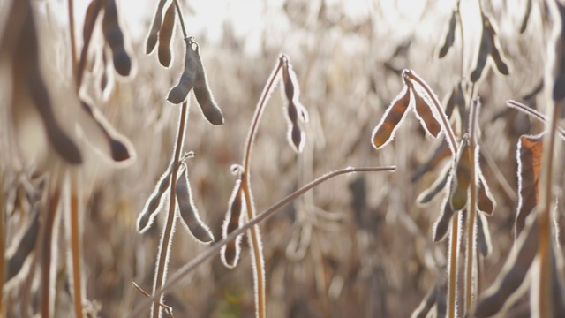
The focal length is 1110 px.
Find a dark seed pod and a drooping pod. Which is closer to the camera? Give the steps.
Dark seed pod: pixel (39, 89), depth ~ 32.2 cm
Drooping pod: pixel (293, 105), depth ~ 55.7 cm
Depths: 32.2 < 55.7
Closer to the camera: dark seed pod
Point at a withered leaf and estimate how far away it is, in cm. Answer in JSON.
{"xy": [528, 177], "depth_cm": 48.1}
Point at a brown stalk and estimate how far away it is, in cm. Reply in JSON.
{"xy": [470, 208], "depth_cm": 49.2}
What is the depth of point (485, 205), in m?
0.524
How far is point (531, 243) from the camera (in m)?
0.393
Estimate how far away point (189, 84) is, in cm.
49.4
